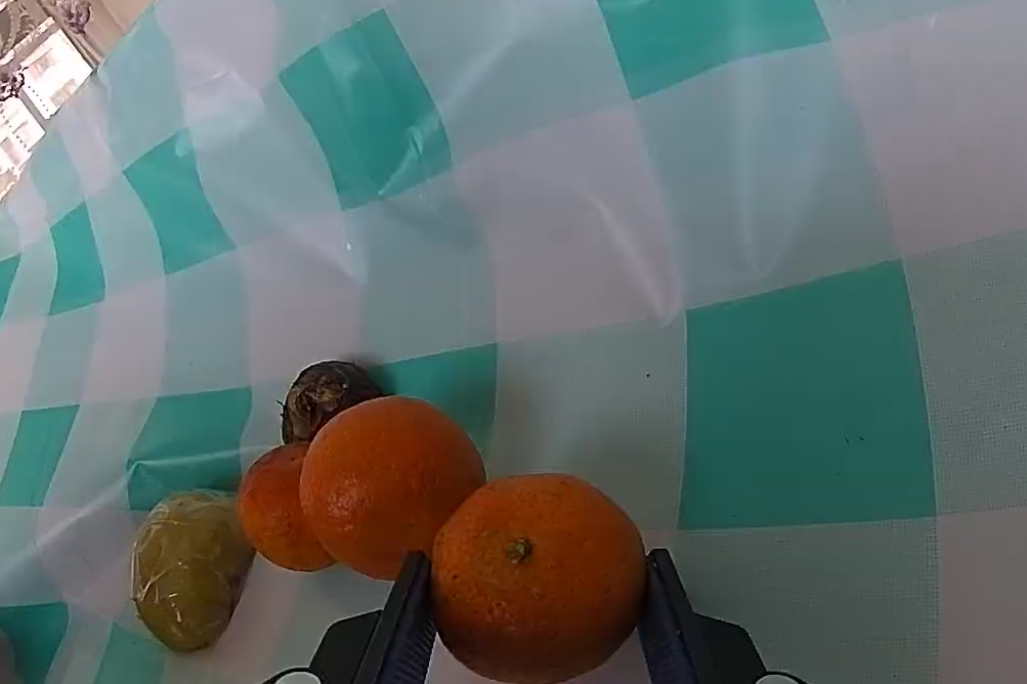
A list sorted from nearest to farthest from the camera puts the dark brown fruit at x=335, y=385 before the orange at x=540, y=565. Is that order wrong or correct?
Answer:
wrong
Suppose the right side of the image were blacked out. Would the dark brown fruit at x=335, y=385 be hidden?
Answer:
no
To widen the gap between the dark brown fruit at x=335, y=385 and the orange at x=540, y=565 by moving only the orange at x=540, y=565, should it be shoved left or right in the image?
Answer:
right
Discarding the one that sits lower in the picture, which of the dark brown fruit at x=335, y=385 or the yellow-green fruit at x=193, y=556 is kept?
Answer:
the dark brown fruit
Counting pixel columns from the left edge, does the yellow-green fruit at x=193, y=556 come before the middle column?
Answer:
yes
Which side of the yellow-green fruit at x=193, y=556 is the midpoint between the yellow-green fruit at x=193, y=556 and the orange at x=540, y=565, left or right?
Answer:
right
